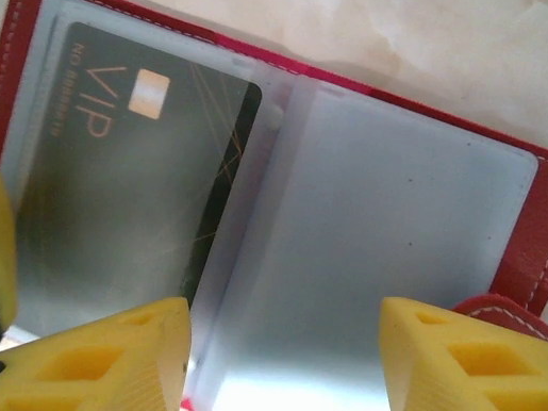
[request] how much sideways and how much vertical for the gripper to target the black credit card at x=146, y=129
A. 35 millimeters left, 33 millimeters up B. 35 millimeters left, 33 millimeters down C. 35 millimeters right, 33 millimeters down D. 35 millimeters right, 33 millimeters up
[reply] A
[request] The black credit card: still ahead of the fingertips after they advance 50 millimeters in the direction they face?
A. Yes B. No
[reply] B
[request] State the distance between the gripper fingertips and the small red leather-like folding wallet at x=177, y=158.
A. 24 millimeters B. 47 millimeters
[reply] B
